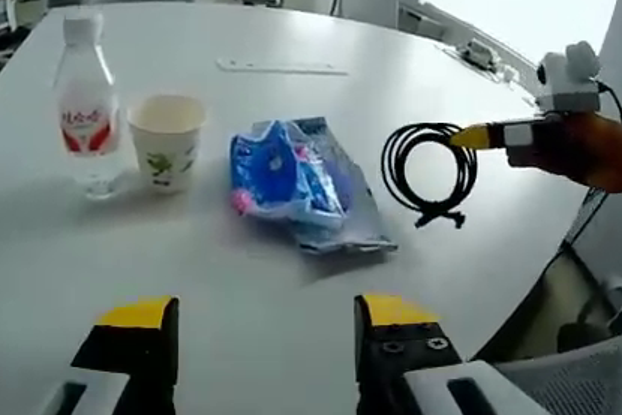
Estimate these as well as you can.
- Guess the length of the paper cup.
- 3.8 inches
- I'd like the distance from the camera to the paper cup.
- 11.8 inches
